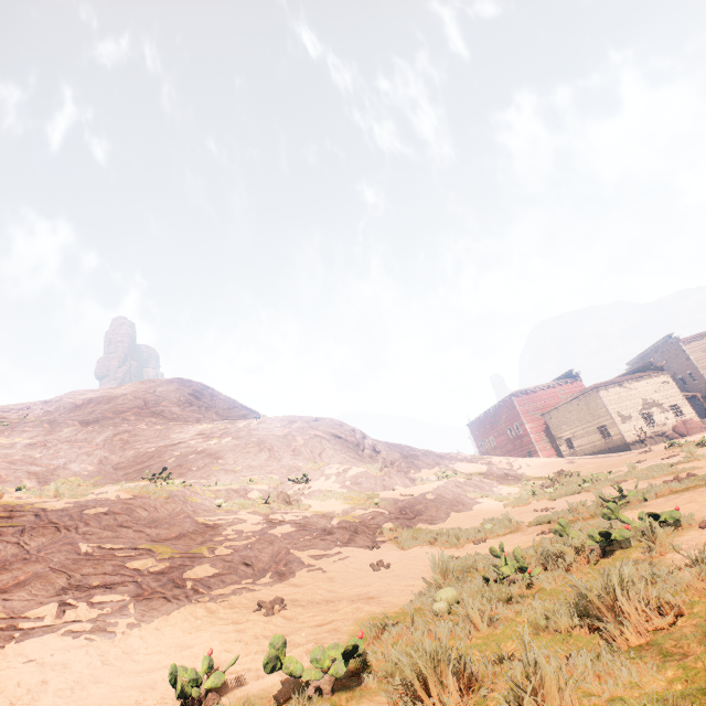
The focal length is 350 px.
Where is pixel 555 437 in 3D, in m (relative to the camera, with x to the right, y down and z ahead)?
(26.81, 11.18, 46.75)

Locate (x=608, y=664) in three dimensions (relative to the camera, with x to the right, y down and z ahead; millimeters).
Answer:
(1592, 1943, 2201)

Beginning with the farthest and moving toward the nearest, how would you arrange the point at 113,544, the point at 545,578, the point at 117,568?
the point at 113,544 > the point at 117,568 > the point at 545,578

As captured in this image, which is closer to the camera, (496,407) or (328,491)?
(328,491)

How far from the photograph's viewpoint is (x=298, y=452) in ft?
67.5

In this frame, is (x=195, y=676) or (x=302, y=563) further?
(x=302, y=563)

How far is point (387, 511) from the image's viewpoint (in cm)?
1191

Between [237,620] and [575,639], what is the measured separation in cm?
468

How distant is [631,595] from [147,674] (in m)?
4.81

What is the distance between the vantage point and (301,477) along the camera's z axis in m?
16.6

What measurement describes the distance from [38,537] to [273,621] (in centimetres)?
550

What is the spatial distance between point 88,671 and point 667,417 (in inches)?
2015

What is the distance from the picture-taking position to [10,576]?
5.77m

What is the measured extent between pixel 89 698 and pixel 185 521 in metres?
6.45

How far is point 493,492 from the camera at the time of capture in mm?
17094

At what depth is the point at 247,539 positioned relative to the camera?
8758 mm

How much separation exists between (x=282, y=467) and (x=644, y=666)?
18.0m

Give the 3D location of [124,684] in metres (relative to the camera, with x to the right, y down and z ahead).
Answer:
(-2.40, 3.48, 3.70)

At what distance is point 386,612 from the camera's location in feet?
15.2

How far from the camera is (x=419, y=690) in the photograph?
230 cm

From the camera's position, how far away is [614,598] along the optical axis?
106 inches

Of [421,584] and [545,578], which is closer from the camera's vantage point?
[545,578]

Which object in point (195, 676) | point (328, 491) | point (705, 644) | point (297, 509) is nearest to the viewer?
point (705, 644)
